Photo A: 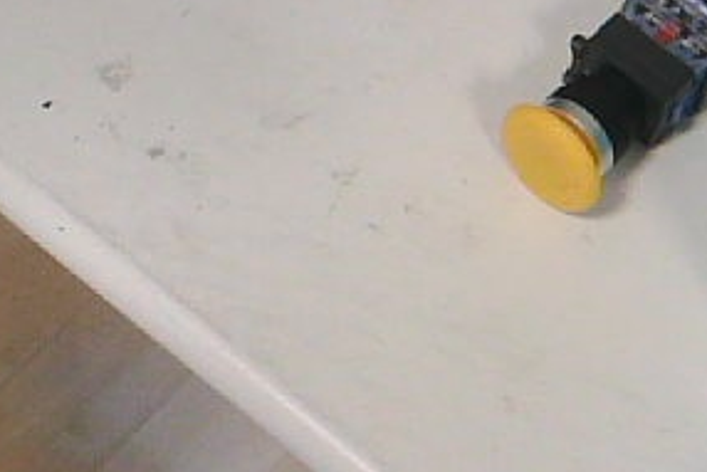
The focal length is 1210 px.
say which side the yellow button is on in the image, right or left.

right

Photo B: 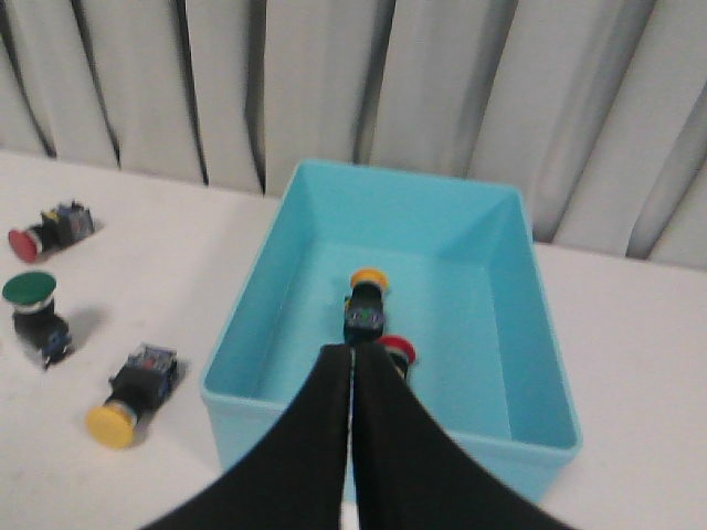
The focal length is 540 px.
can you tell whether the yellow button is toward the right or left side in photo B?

left

